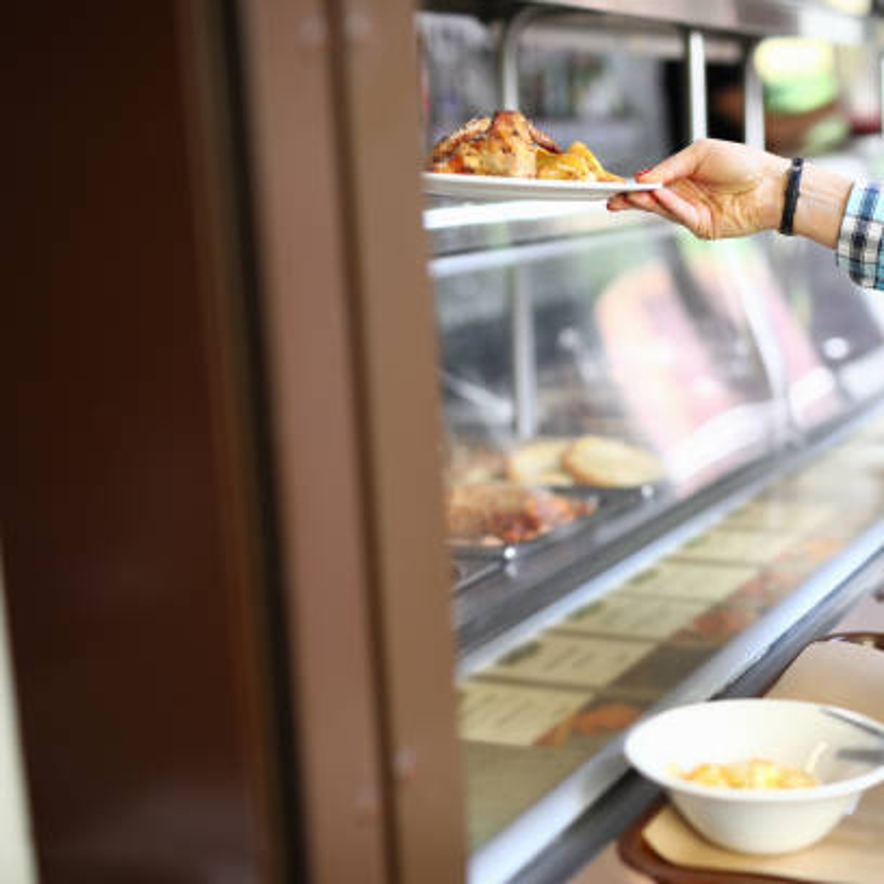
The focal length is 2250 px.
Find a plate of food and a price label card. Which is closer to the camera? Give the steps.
Plate of food: pixel (516, 163), depth ≈ 165.2 cm
Price label card: pixel (568, 659), depth ≈ 198.3 cm
Depths: 165.2 < 198.3
Answer: plate of food
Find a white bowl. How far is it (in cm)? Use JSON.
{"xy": [746, 744], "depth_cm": 157.7}
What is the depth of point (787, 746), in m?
1.56
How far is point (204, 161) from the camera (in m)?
1.21
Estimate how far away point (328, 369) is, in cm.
126.1
